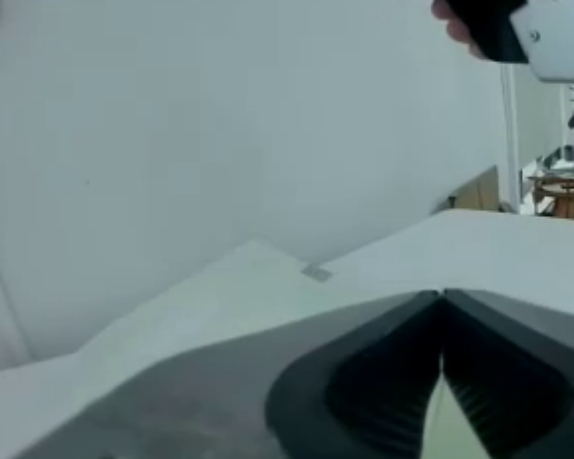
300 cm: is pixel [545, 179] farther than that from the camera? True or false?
False
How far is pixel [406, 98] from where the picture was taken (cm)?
78.0 cm
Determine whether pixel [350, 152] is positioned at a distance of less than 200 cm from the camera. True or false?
True
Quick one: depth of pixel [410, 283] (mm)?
459 mm
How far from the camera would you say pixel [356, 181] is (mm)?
739 mm
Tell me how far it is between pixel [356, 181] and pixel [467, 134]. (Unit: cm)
66.8 cm
